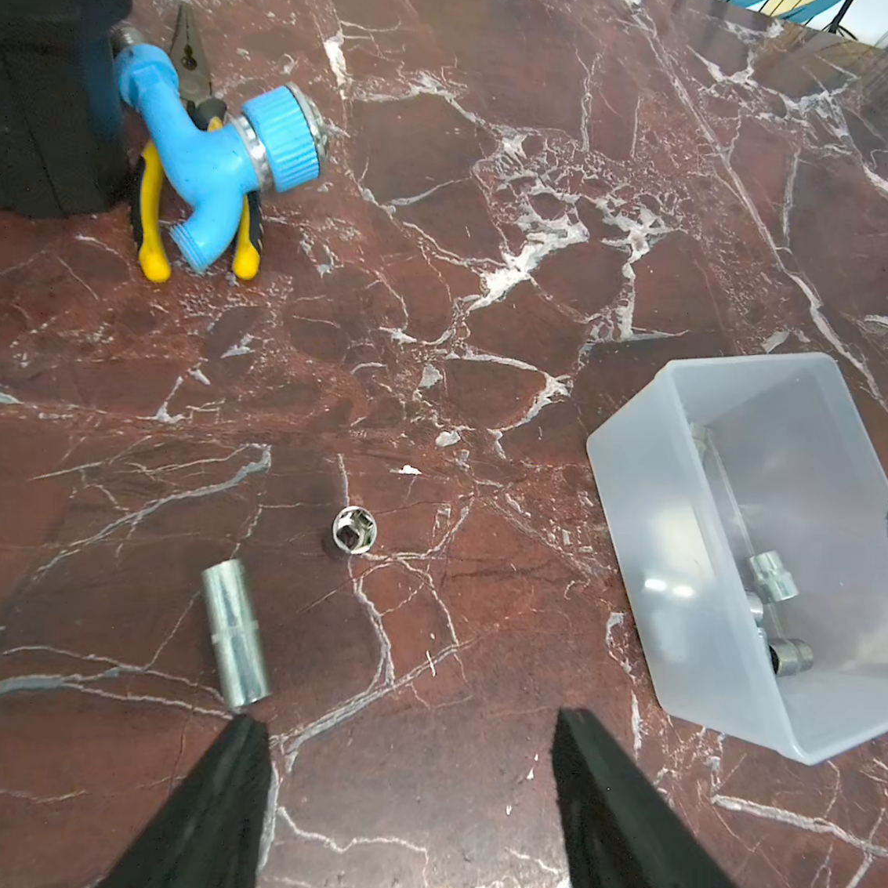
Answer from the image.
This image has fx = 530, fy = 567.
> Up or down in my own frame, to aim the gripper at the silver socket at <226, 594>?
Down
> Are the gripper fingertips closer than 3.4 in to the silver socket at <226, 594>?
No
